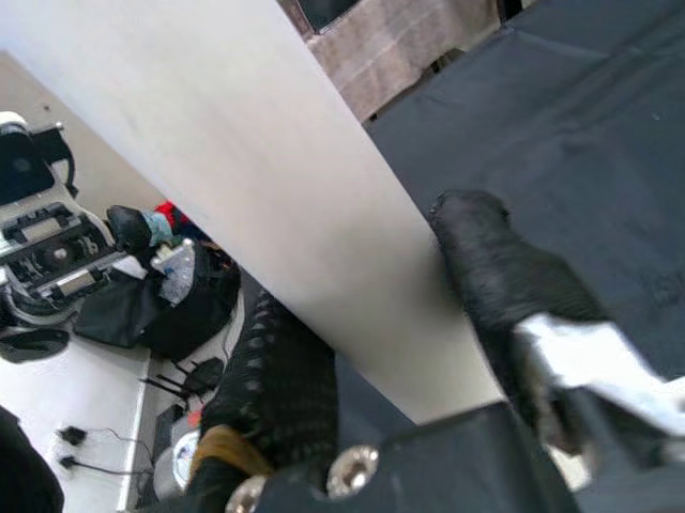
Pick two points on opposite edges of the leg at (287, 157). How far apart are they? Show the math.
Physical size ≈ 2.7 cm
Opposite edges: (214, 239), (342, 97)
Size in pixels = √((342 − 214)² + (239 − 97)²) = 191 px
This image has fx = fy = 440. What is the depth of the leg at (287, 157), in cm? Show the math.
Depth = focal length × physical size ÷ size in pixels = 440 × 2.7 ÷ 191 = 6.2 cm
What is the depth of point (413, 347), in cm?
8.3
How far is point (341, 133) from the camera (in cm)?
6.2
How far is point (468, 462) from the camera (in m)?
0.04
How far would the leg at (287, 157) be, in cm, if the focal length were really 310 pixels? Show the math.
Depth = focal length × physical size ÷ size in pixels = 310 × 2.7 ÷ 191 = 4.4 cm
